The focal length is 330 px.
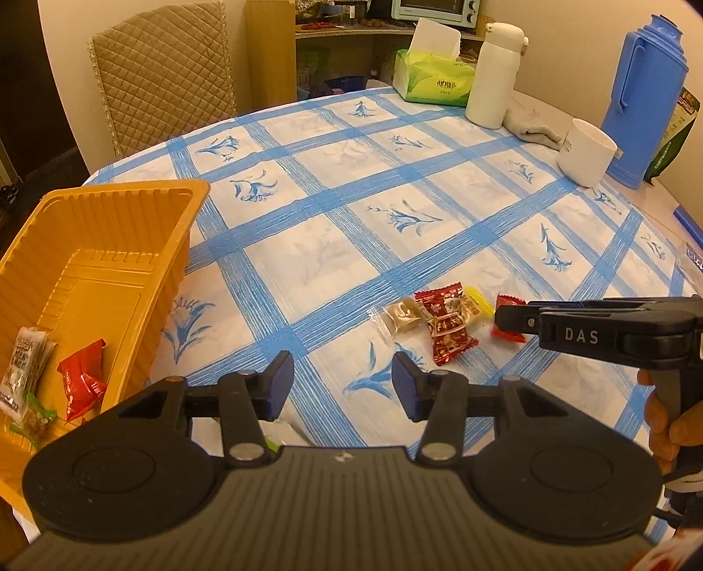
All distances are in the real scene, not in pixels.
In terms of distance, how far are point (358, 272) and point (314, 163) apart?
169 millimetres

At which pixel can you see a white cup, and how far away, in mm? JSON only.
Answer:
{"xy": [587, 151], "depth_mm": 349}

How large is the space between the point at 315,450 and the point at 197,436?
0.540 feet

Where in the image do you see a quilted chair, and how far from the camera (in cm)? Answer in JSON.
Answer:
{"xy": [162, 79], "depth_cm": 74.7}

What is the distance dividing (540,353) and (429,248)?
0.14m

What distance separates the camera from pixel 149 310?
0.545ft

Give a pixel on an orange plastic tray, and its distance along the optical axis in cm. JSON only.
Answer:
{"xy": [131, 219], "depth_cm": 25.0}

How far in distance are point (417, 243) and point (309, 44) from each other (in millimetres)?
1226

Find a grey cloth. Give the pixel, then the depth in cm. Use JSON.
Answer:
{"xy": [530, 125], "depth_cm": 44.3}

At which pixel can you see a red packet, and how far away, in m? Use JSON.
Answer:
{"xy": [81, 382], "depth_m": 0.161}

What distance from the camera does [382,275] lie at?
0.27 metres

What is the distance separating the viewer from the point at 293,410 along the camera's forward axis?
199 mm

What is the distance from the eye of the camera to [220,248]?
0.921 feet

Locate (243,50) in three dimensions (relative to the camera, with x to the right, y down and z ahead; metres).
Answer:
(-0.377, -0.858, 0.976)

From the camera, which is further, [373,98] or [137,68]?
[137,68]

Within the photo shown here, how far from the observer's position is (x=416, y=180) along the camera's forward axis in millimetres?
358

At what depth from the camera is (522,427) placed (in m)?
0.06

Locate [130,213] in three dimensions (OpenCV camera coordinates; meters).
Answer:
(-0.191, -0.058, 0.246)

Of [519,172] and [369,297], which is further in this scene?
[519,172]

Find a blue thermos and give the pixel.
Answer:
(643,101)

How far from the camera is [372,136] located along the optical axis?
0.42 m

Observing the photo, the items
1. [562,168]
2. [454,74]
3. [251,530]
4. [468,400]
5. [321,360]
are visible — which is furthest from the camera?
[454,74]

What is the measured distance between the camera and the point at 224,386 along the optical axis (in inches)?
3.48
